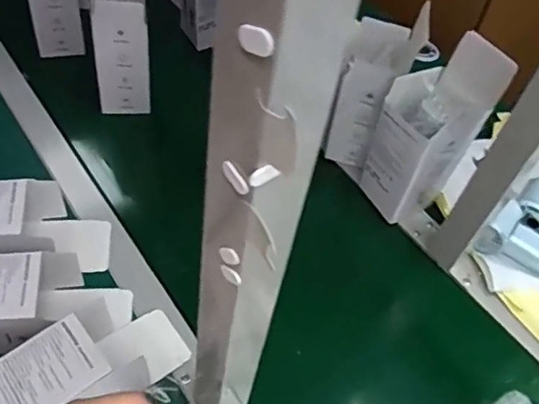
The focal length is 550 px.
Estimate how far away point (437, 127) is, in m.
0.617
